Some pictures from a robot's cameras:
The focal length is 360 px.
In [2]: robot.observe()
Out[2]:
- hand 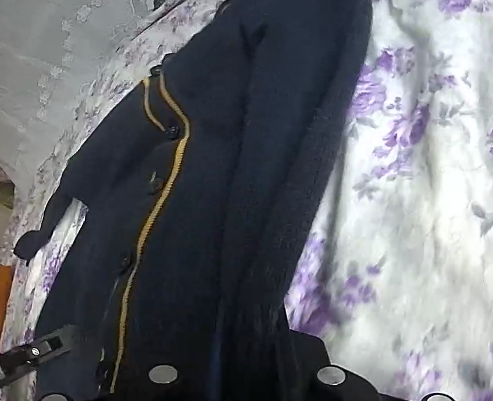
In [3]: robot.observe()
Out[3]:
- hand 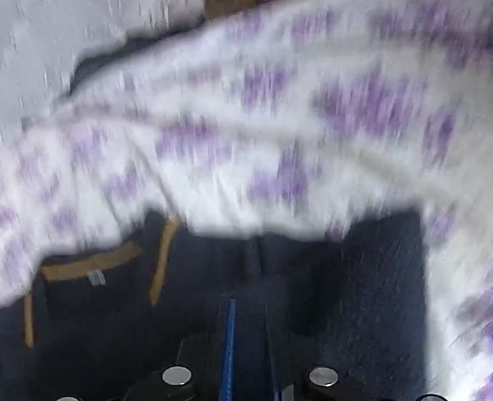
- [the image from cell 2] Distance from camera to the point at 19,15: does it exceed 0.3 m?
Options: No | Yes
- Yes
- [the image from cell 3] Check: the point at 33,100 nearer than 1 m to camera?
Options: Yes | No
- Yes
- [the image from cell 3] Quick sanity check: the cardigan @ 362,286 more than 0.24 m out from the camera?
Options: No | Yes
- No
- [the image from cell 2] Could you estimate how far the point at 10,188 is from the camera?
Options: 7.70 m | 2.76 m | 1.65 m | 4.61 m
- 1.65 m
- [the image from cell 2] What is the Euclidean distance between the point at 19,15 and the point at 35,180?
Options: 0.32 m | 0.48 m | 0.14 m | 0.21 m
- 0.48 m
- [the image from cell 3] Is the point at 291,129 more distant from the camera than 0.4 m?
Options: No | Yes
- No
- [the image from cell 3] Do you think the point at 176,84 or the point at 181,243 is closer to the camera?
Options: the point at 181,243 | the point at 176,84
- the point at 181,243
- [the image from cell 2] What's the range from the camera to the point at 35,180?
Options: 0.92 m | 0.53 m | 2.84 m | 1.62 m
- 0.92 m
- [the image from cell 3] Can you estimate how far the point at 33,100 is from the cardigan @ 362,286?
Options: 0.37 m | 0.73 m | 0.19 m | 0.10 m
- 0.73 m
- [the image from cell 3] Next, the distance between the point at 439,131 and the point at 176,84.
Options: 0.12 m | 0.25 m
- 0.25 m
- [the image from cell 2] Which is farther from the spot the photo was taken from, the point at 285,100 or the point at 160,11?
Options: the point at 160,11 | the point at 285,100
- the point at 160,11
